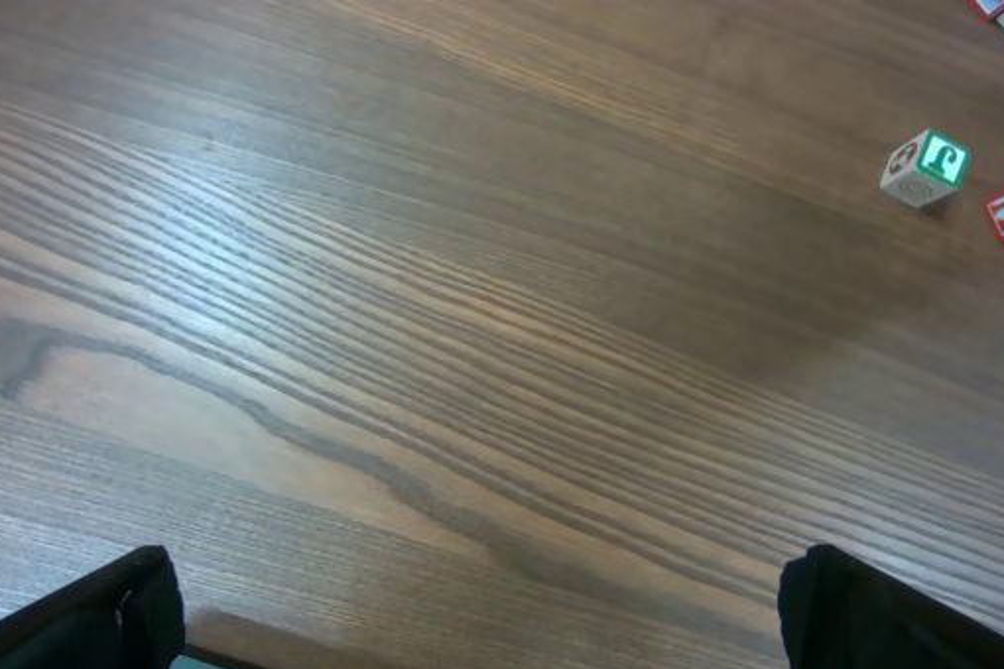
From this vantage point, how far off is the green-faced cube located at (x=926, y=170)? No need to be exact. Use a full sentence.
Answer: The z-distance from the camera to the green-faced cube located at (x=926, y=170) is 374 mm.
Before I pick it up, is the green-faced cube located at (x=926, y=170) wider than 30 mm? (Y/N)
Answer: Y
